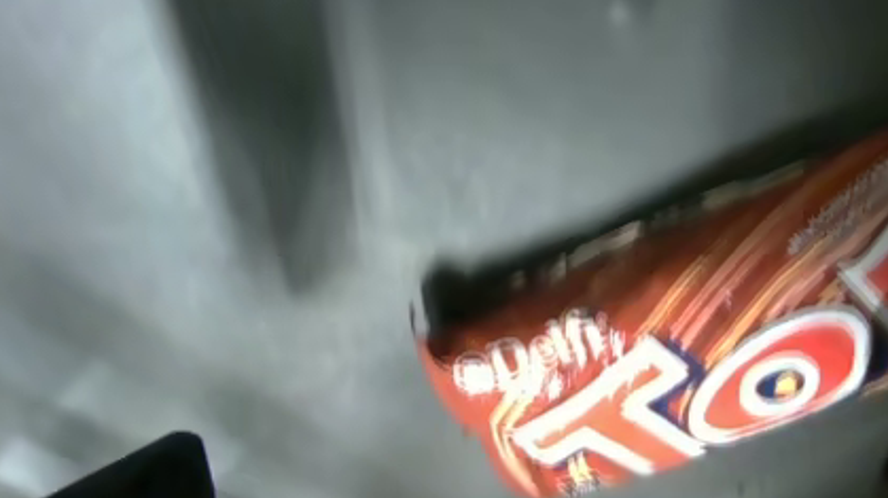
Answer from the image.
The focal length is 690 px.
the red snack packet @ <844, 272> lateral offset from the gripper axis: right 5 cm
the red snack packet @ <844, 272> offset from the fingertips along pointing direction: 2 cm
